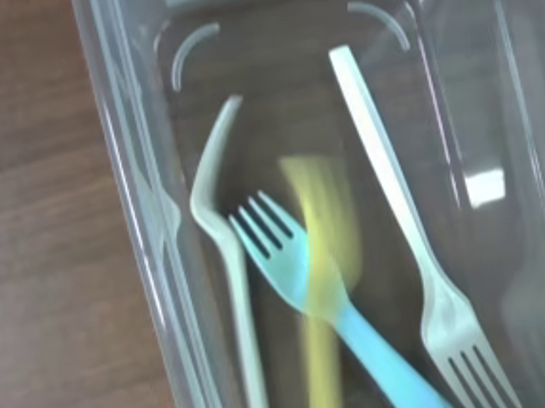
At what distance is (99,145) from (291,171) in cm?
7.4

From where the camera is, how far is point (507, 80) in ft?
0.882

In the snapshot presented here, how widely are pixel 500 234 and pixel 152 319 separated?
0.152 metres

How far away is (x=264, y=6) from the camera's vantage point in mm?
264

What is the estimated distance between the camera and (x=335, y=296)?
25.7cm

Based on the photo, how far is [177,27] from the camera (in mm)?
262

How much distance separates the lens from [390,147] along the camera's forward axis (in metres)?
0.264

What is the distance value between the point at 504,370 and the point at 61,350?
0.185m

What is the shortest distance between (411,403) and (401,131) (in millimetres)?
117

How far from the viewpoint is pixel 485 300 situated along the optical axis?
0.864 feet

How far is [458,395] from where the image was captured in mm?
260

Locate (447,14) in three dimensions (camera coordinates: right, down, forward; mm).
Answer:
(77, -84, 269)

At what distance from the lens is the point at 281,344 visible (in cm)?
25.7

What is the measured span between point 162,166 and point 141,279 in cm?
4.6

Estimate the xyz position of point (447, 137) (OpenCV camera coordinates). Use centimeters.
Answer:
(7.7, -3.0, 26.6)

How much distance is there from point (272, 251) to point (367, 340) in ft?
0.180

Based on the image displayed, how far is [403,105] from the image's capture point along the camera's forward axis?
26.6 cm

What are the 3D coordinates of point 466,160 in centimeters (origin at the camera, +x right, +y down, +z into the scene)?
(8.6, -2.0, 26.6)
